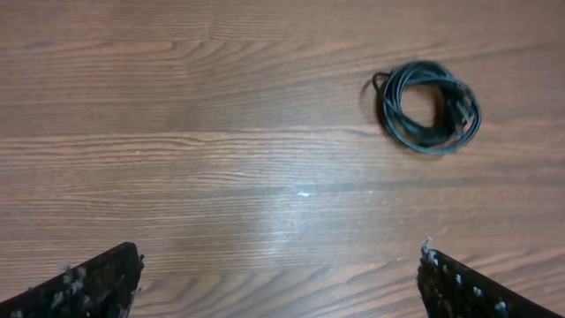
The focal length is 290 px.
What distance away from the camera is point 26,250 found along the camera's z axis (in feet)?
0.952

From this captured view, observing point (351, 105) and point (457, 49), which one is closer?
point (351, 105)

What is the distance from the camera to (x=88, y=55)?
0.349 m

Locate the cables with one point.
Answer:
(427, 108)

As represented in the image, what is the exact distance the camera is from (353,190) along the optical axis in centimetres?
33.7

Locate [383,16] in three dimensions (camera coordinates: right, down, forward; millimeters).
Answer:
(142, -202, 404)

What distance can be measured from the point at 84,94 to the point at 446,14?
49.8 centimetres

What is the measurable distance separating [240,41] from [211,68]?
2.15 inches

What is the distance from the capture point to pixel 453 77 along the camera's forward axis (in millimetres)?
353

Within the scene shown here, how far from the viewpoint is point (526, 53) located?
41.0 centimetres

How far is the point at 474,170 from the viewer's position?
358mm

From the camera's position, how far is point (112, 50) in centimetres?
35.4

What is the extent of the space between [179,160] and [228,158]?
0.055 m

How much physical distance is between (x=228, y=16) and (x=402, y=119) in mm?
261

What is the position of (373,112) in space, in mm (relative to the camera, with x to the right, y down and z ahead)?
(115, -59, 365)

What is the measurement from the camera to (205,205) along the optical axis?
318mm

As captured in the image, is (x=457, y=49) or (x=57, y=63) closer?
(x=57, y=63)

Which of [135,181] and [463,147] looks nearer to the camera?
[135,181]
